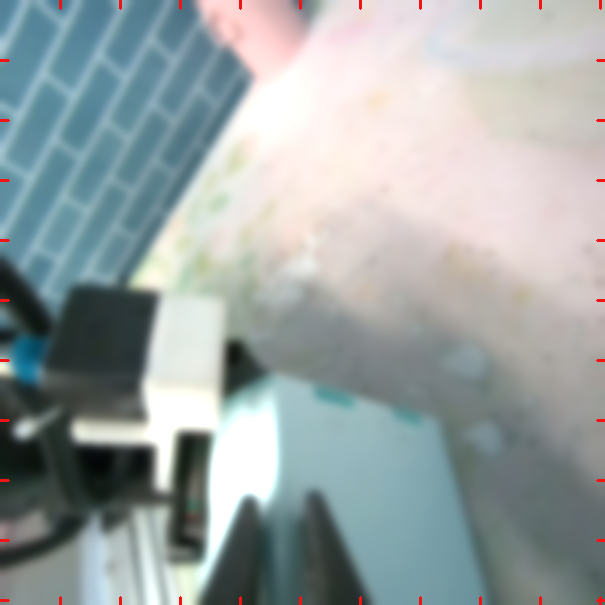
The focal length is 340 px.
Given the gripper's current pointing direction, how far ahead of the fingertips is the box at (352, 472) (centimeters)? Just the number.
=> 1.8
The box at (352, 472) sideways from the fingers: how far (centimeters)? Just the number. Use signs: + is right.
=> 2.6
